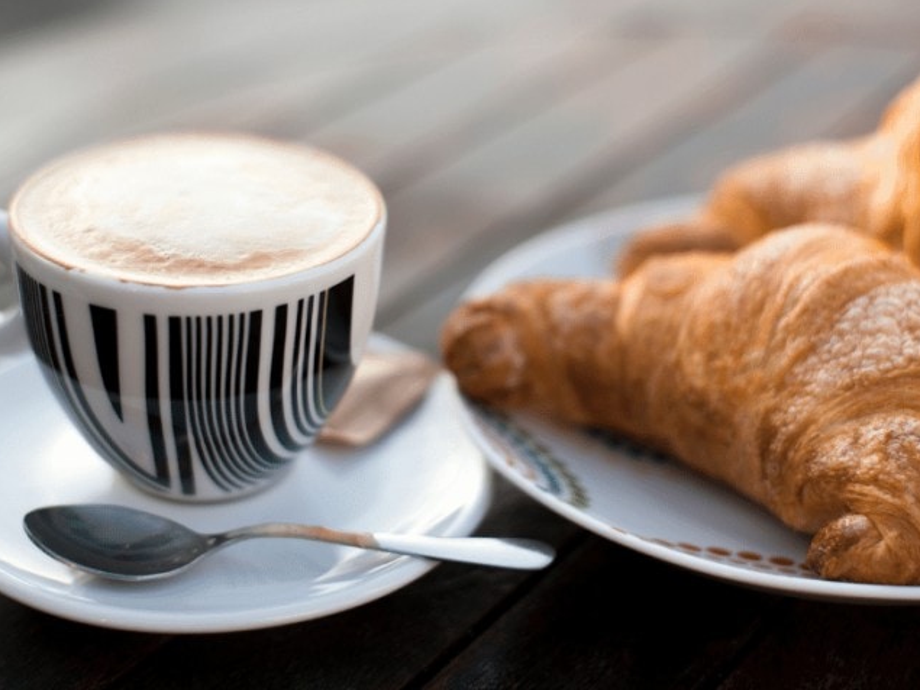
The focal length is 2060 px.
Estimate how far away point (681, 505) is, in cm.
54.3
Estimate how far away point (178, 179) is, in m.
0.542
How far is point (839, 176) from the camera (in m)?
0.625
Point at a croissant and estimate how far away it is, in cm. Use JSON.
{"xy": [784, 390], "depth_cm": 52.2}
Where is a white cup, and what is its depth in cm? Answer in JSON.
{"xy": [167, 351], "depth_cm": 49.8}
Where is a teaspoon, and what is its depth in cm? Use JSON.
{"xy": [184, 545], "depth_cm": 50.3}
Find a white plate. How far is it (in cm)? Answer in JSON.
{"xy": [223, 590], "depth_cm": 49.4}
